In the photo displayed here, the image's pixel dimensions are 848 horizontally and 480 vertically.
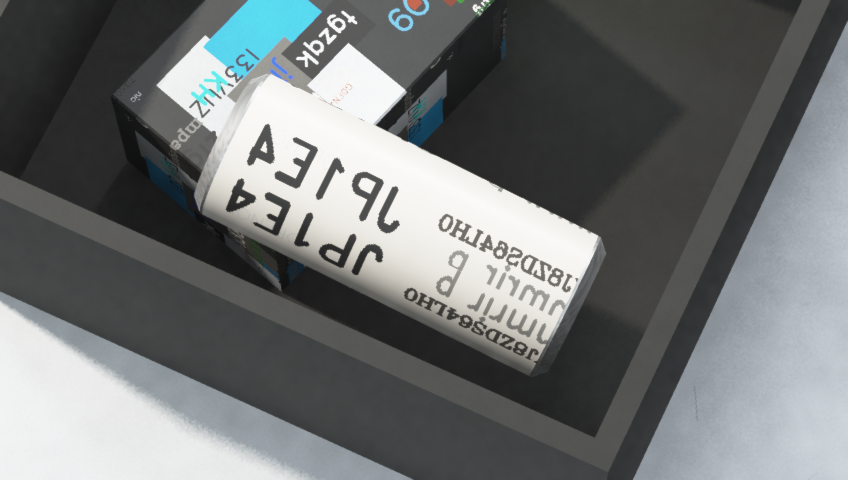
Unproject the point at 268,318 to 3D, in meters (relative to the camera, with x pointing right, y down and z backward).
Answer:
(-0.051, 0.026, -1.118)

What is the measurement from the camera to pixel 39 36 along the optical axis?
47.53 inches

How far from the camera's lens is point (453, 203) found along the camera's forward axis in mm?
1140

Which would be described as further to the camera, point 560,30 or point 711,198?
point 560,30

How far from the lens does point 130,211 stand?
125.5cm

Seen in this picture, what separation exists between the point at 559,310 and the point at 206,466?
0.164 meters

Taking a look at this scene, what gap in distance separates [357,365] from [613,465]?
0.295 ft

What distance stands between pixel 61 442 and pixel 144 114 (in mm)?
126

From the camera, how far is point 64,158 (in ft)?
4.141

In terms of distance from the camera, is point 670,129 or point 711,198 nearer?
point 711,198

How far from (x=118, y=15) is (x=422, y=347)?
0.174 metres

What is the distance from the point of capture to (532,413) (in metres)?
1.106

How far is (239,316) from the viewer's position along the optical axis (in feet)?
3.711

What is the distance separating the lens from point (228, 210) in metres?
1.148

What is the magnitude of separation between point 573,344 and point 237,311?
0.160m

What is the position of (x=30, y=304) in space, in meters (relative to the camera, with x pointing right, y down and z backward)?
(-0.144, 0.024, -1.246)

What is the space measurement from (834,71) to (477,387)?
0.240 meters

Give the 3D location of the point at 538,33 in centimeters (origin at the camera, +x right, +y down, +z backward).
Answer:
(4.3, -7.7, -127.7)

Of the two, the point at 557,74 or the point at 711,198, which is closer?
the point at 711,198

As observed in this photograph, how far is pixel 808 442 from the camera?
122.7cm

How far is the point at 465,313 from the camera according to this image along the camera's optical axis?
3.745 ft
